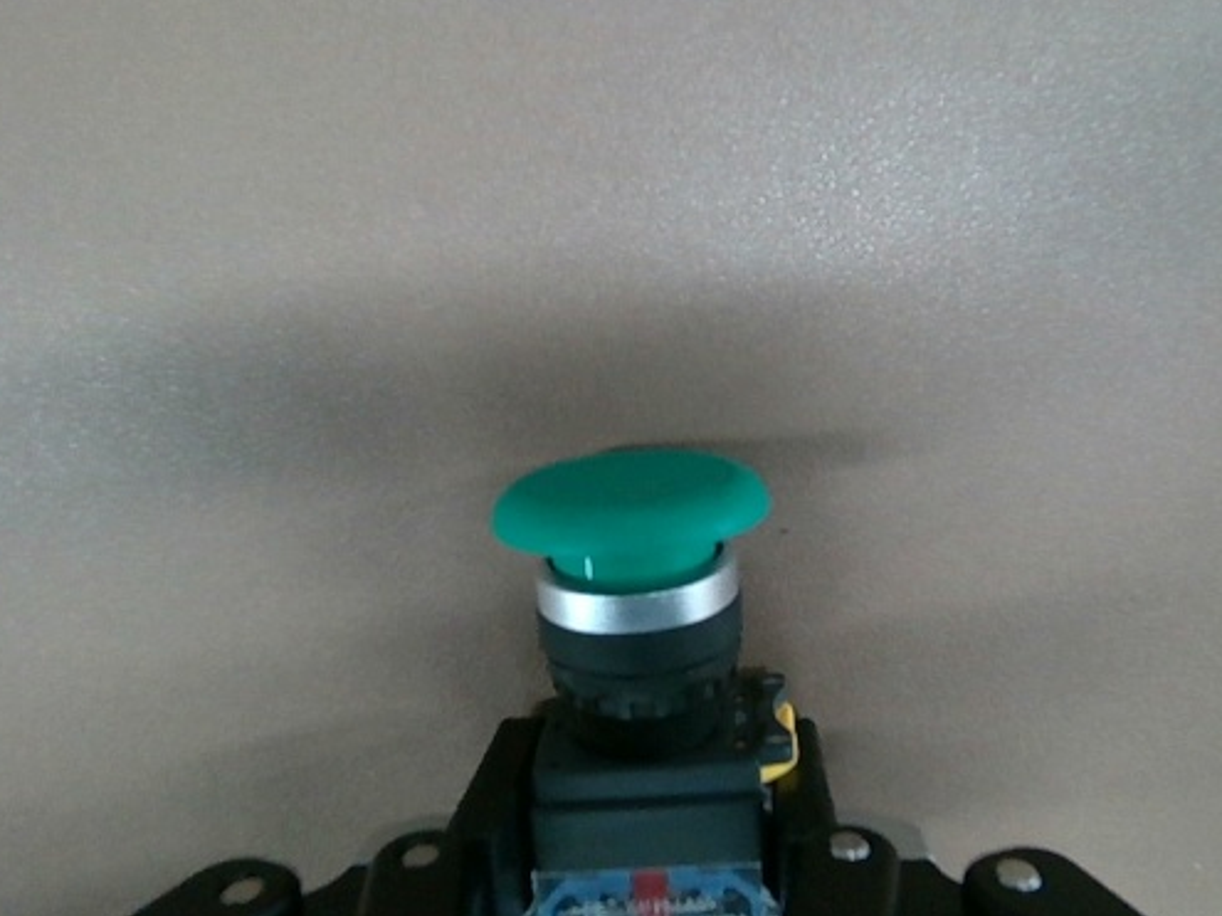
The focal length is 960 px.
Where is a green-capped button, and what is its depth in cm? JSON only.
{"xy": [628, 522], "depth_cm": 13.7}
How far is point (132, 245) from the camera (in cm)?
15.0
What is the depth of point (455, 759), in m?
0.16
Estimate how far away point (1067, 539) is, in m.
0.16
